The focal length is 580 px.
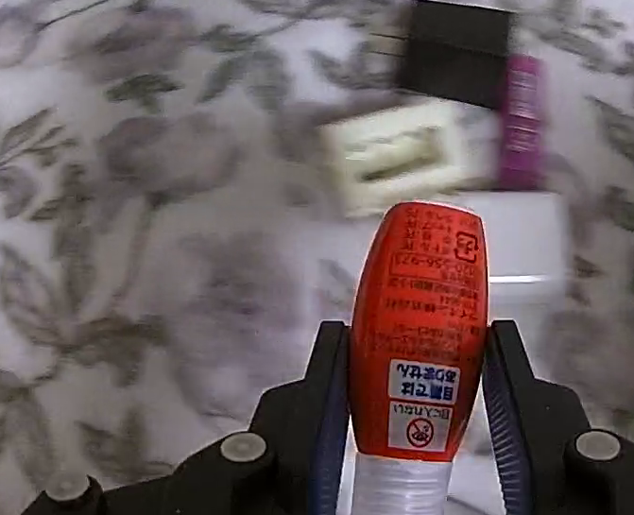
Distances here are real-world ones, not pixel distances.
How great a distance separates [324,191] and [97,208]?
0.336 feet

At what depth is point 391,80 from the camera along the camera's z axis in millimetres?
264

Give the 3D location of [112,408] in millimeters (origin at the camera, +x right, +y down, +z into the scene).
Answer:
(-83, 61, 218)

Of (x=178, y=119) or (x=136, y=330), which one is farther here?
(x=178, y=119)

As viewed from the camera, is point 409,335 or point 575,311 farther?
point 575,311

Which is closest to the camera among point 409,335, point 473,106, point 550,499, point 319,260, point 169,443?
point 550,499

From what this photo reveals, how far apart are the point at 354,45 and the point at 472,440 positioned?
19.0 cm

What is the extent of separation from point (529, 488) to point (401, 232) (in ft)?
0.19

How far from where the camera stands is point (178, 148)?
10.09 inches

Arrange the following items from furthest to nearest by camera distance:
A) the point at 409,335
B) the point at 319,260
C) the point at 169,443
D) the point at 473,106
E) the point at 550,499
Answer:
the point at 473,106 → the point at 319,260 → the point at 169,443 → the point at 409,335 → the point at 550,499

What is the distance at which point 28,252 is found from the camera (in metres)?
0.24

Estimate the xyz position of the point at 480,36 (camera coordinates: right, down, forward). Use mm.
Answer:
(68, -93, 225)

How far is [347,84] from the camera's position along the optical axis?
0.27 meters

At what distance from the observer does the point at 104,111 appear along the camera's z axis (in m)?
0.27

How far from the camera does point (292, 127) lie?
10.15 inches

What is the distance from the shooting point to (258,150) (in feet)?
0.83

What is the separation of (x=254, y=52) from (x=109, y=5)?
9.8cm

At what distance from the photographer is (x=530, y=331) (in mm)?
221

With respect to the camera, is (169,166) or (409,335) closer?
(409,335)

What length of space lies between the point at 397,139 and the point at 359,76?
59 millimetres

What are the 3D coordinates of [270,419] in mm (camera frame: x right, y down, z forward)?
(-8, 25, 89)

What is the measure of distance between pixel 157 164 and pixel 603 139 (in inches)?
8.24

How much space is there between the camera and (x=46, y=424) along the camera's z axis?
0.707 feet
